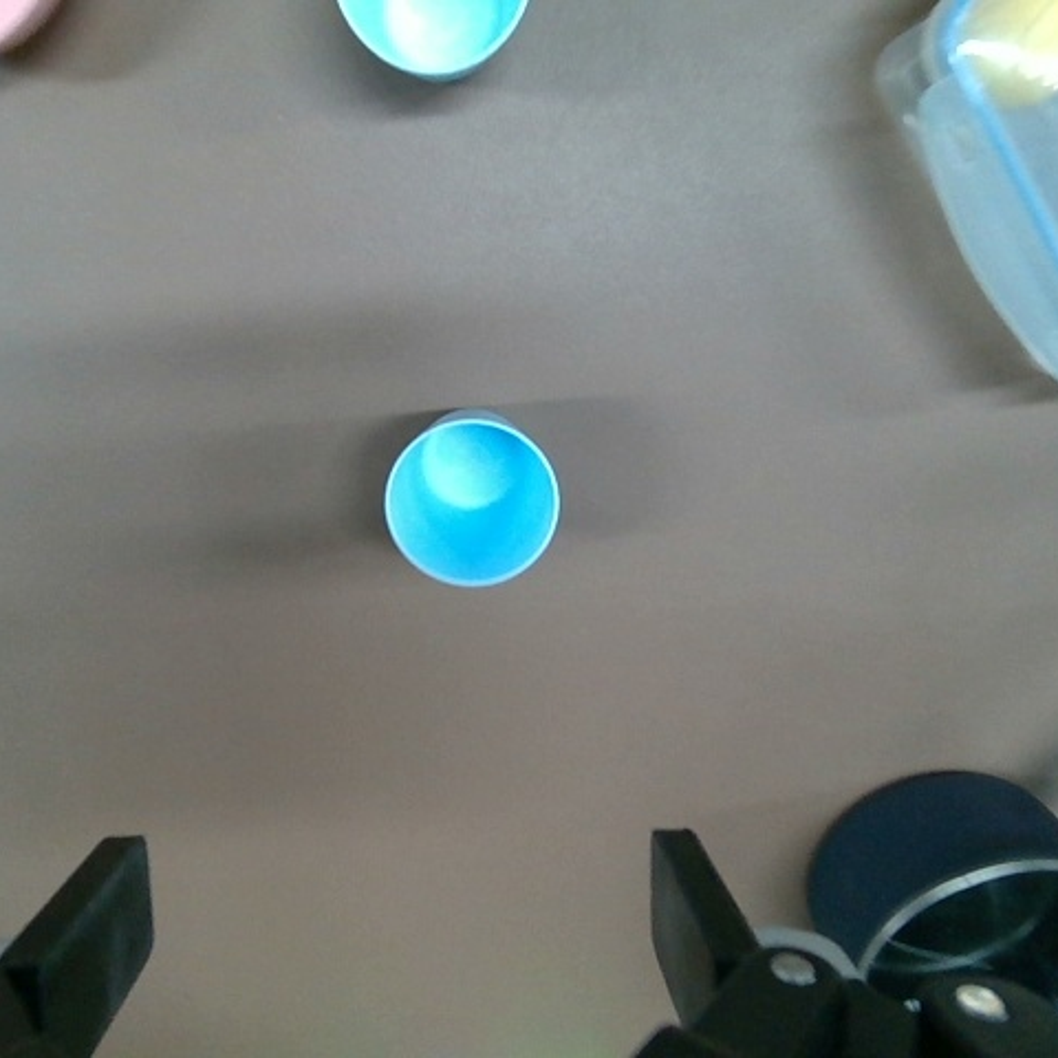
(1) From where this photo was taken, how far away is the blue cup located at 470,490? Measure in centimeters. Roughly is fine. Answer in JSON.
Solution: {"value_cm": 45}
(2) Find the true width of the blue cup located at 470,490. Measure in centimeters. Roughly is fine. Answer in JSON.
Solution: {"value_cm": 8}
